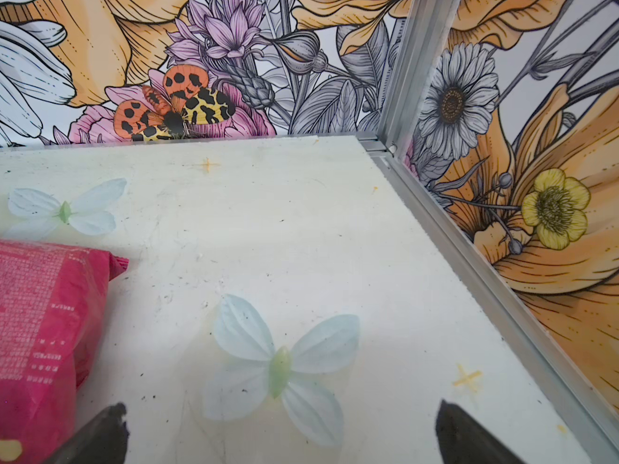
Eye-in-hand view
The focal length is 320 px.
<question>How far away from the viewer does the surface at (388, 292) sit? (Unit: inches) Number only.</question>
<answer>10.2</answer>
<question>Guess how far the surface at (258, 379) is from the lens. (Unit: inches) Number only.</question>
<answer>7.7</answer>
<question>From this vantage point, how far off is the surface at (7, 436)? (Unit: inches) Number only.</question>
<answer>4.4</answer>
